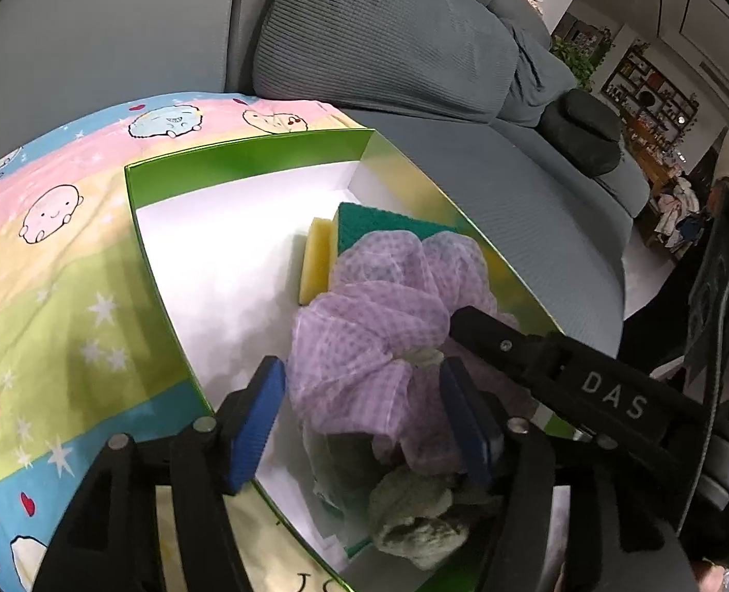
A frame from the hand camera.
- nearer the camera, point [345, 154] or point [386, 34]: point [345, 154]
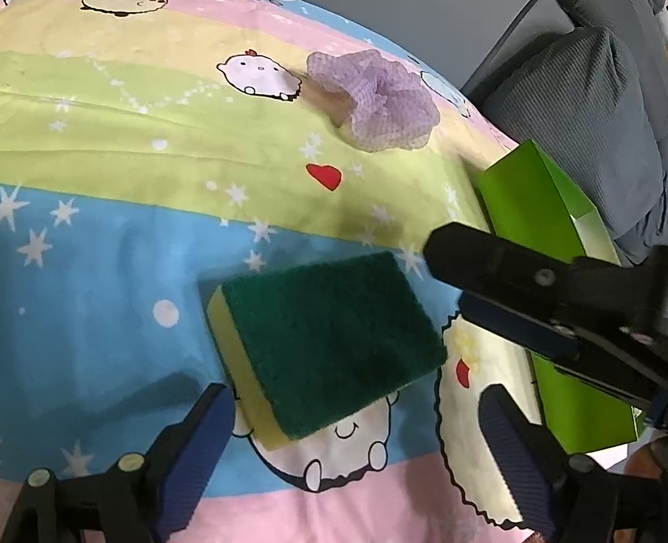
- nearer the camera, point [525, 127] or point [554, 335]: point [554, 335]
